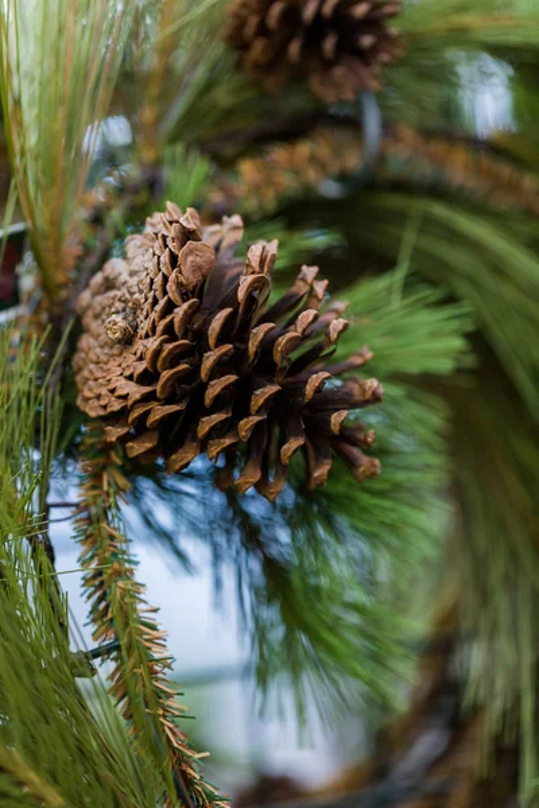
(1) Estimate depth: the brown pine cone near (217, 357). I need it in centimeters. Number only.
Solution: 29.4
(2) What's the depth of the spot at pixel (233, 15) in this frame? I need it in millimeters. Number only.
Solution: 424
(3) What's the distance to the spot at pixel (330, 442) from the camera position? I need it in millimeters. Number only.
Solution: 319
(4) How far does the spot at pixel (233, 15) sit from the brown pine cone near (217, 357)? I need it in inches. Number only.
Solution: 7.3
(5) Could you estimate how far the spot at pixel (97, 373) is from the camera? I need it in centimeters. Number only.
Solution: 30.9
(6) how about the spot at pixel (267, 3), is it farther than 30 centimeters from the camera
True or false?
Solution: True
